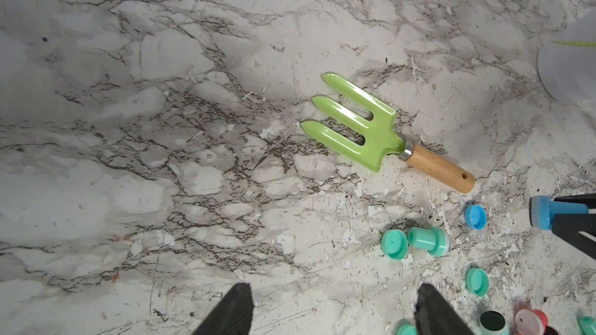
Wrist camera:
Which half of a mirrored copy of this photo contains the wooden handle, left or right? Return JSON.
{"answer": "left"}
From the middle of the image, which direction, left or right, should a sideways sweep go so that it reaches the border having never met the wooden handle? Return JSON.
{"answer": "left"}
